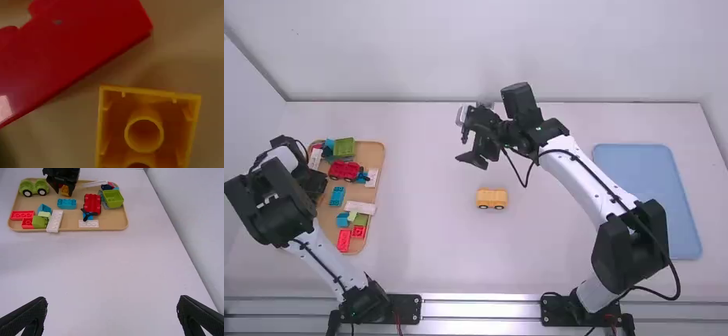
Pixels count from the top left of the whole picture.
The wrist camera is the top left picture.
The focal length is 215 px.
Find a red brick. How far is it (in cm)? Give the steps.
Location: (73, 39)
Opposite edges: (26, 22), (67, 86)
Apparent size = sqrt((67 - 26)^2 + (86 - 22)^2) = 76 px
Physical size: about 2.2 cm
Distance from the camera = focal length * physical size / apparent size = 215 * 2.2 / 76 = 6.2 cm
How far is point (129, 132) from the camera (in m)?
0.08
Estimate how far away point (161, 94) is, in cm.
7.6
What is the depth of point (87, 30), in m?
0.06
